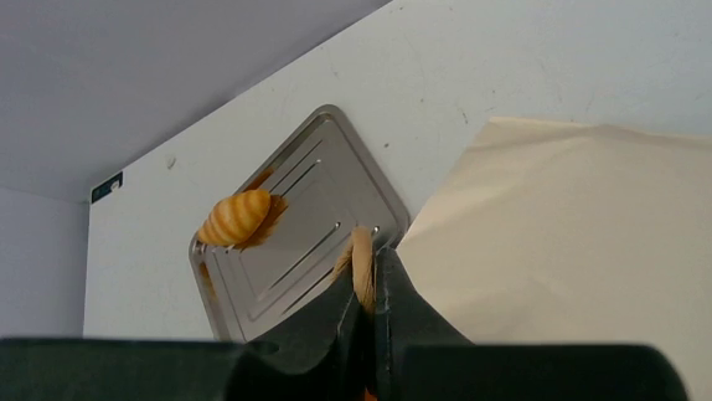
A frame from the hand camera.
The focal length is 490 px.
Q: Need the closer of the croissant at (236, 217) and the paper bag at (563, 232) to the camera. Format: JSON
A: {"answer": "paper bag"}
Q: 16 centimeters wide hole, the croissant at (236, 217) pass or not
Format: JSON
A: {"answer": true}
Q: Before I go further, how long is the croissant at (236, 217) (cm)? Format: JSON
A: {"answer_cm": 9.9}
